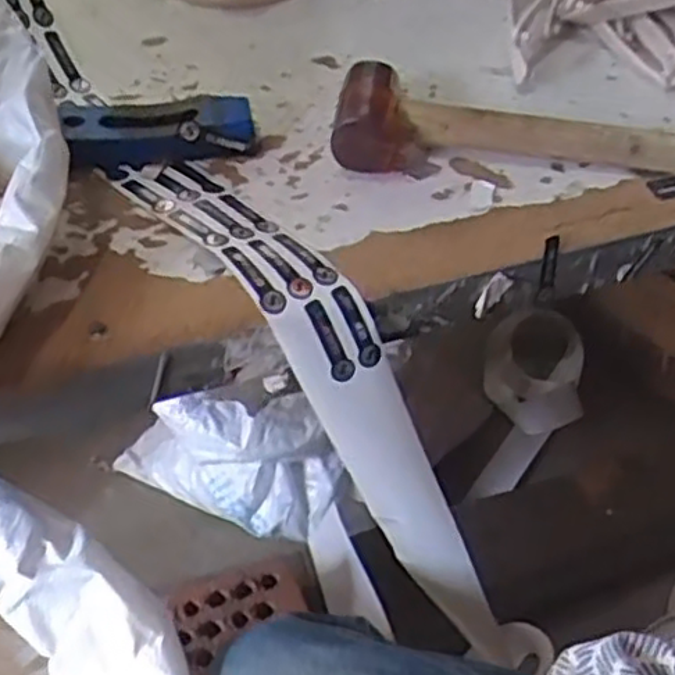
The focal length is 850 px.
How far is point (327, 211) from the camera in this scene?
1.876ft

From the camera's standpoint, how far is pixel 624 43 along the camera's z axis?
77.0cm

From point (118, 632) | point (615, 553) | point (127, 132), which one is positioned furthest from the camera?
point (615, 553)

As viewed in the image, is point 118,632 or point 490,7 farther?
point 490,7

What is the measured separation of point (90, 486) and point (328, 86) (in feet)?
2.53

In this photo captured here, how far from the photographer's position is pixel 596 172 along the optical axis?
61.1 centimetres

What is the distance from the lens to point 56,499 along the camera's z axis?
122.3 cm

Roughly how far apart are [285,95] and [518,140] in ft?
0.65

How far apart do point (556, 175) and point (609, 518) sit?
2.095 feet

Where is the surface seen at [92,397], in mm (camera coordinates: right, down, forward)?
(-138, 34, 486)

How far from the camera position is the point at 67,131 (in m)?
0.61

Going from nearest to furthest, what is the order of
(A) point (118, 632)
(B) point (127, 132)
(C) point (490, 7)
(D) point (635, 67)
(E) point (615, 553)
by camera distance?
(A) point (118, 632) < (B) point (127, 132) < (D) point (635, 67) < (C) point (490, 7) < (E) point (615, 553)

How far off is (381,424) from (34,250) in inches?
9.16

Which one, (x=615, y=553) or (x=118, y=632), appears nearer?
(x=118, y=632)

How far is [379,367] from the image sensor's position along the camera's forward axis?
0.53m

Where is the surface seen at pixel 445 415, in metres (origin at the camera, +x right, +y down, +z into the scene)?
(0.183, 0.133, 1.425)

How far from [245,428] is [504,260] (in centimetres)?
55.2

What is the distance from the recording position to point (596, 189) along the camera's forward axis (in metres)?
0.60

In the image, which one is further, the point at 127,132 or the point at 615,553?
the point at 615,553

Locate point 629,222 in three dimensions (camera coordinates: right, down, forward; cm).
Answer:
(20.2, -7.9, 57.8)

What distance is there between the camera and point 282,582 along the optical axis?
3.068ft

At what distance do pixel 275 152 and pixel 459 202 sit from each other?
0.14 meters

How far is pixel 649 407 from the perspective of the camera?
1423 mm
